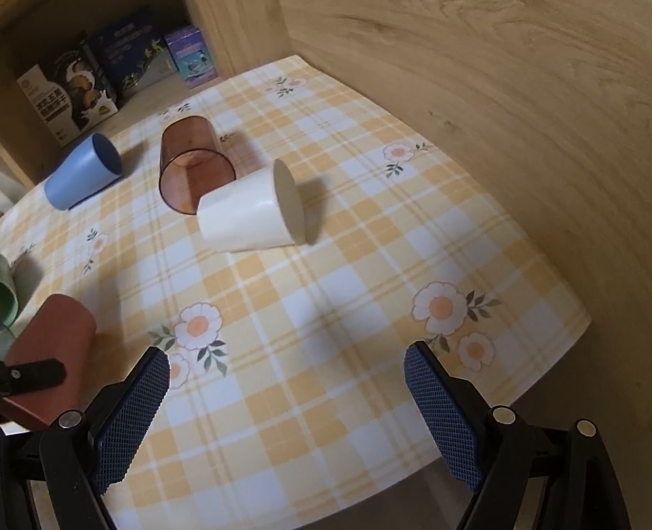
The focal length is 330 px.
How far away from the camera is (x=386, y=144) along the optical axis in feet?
1.023

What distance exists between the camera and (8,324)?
241 mm

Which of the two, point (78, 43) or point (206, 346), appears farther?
point (78, 43)

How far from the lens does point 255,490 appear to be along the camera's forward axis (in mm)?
155

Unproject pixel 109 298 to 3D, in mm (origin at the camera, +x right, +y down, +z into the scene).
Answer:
(-193, 31, 247)

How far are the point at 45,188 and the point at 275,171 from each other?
347mm

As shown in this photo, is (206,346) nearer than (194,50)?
Yes

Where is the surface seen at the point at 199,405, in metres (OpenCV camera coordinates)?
(-0.080, 0.093, 0.189)

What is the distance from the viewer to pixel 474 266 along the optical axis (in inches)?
8.76

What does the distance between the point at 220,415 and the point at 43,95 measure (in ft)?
2.462

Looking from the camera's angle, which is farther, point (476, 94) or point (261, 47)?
point (261, 47)

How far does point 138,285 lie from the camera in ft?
0.823

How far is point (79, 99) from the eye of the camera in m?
0.496

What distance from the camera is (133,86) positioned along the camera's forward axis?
0.600m

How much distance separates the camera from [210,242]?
0.756 feet

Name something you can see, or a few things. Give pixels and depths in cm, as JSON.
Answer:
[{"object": "wooden wall", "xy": [526, 72], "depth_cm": 15.7}]

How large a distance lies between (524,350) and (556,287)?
0.201 feet

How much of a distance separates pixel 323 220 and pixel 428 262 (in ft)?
0.297
